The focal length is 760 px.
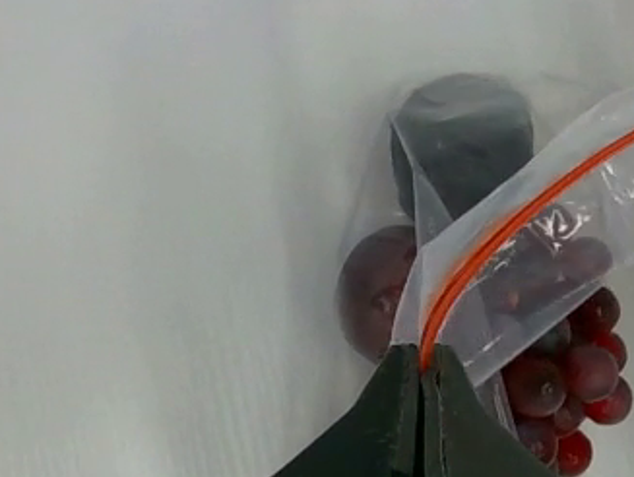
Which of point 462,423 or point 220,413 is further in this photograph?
point 220,413

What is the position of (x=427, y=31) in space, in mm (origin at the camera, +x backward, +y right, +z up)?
(-333, 49, 91)

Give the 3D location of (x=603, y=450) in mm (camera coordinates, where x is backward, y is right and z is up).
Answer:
(-310, 124, -92)

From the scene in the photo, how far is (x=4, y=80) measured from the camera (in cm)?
30.6

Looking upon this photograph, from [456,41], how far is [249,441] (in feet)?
0.63

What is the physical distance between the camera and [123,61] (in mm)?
313

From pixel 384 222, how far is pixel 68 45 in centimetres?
14.1

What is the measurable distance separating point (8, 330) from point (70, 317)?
0.02 m

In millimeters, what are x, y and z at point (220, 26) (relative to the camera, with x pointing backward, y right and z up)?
(-321, -39, 87)

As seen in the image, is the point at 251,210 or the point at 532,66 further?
the point at 532,66

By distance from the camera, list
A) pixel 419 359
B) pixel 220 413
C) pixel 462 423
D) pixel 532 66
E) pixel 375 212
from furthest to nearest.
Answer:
pixel 532 66 → pixel 375 212 → pixel 220 413 → pixel 419 359 → pixel 462 423

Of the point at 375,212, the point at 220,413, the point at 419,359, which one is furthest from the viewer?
the point at 375,212

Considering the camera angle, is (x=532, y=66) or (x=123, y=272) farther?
(x=532, y=66)

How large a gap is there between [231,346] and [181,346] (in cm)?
1.9

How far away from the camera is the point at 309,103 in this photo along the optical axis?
320 mm

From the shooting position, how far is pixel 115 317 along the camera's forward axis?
295 millimetres

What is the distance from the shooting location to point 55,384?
0.945 feet

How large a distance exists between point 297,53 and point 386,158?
0.188 ft

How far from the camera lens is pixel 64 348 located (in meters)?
0.29

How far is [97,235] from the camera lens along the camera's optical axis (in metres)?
0.30

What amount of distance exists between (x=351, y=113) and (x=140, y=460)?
160mm

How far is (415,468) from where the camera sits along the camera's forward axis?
93 millimetres

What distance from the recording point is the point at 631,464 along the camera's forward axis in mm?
311
